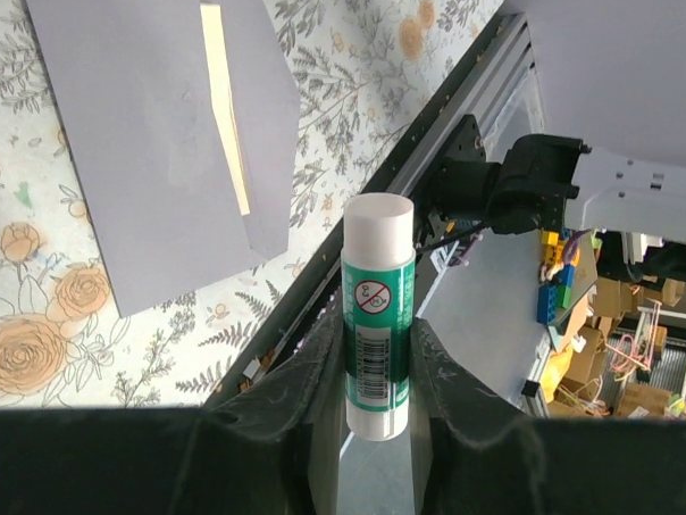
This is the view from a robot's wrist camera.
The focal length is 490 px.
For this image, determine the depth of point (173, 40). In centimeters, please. About 29.6 centimeters
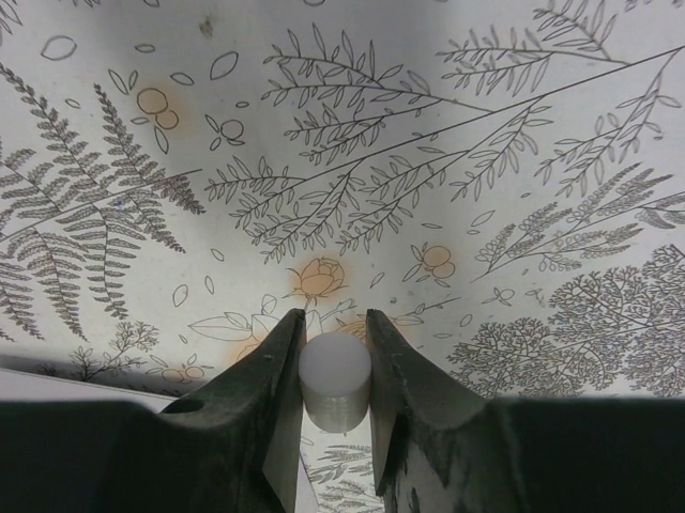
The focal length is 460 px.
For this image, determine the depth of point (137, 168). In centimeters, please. About 14.9 centimeters
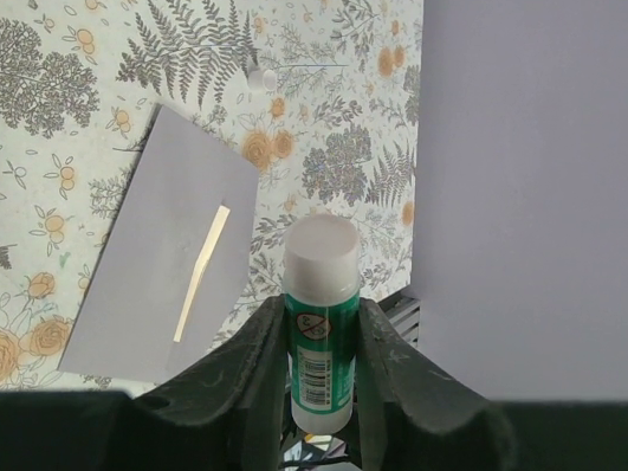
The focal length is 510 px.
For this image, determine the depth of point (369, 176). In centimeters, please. About 70.0 centimeters
